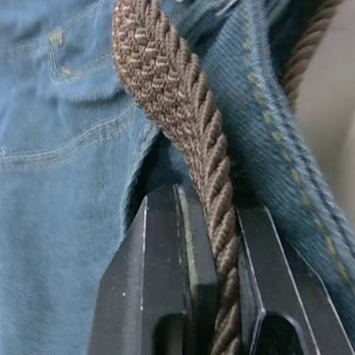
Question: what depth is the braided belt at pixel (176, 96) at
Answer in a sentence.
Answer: In this image, the depth of the braided belt at pixel (176, 96) is roughly 8.4 centimeters.

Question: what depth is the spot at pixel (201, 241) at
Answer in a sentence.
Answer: In this image, the depth of the spot at pixel (201, 241) is roughly 6.6 centimeters.

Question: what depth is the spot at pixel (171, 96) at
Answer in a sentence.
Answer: In this image, the depth of the spot at pixel (171, 96) is roughly 8.6 centimeters.

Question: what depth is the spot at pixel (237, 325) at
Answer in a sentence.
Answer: In this image, the depth of the spot at pixel (237, 325) is roughly 5.9 centimeters.

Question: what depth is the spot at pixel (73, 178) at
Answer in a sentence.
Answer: In this image, the depth of the spot at pixel (73, 178) is roughly 19.5 centimeters.

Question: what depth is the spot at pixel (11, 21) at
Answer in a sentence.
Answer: In this image, the depth of the spot at pixel (11, 21) is roughly 27.6 centimeters.

